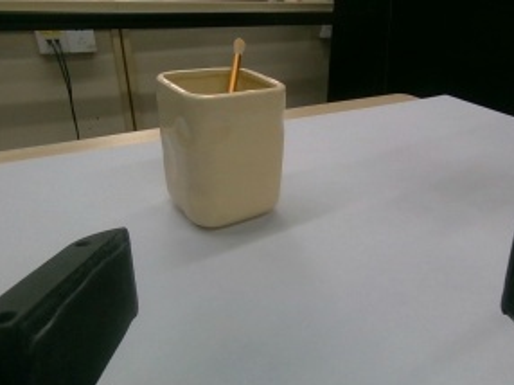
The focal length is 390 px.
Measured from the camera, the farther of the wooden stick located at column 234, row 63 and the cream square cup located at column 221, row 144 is the wooden stick.
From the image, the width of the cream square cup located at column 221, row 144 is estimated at 9.7 centimeters.
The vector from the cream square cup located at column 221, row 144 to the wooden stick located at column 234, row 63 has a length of 9.5 centimeters.
